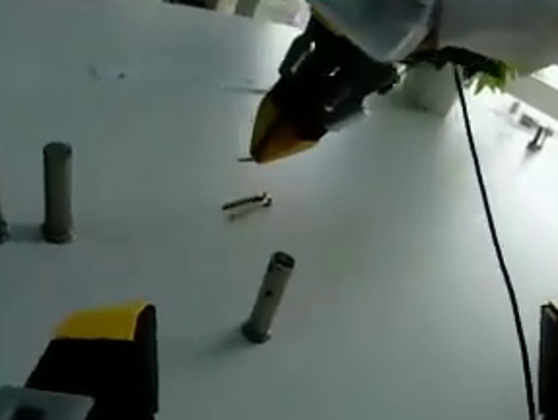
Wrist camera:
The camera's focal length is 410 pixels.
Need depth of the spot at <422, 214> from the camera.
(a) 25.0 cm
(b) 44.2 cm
b
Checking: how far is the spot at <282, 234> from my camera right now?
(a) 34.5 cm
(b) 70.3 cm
a
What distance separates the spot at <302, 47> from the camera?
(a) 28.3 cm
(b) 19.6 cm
a
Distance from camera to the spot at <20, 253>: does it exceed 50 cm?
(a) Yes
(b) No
b
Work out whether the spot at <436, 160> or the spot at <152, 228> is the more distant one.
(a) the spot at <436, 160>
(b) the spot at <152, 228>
a
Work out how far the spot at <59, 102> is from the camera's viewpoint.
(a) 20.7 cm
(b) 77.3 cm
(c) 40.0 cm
c
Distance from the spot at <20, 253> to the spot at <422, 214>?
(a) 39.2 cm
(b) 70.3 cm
a
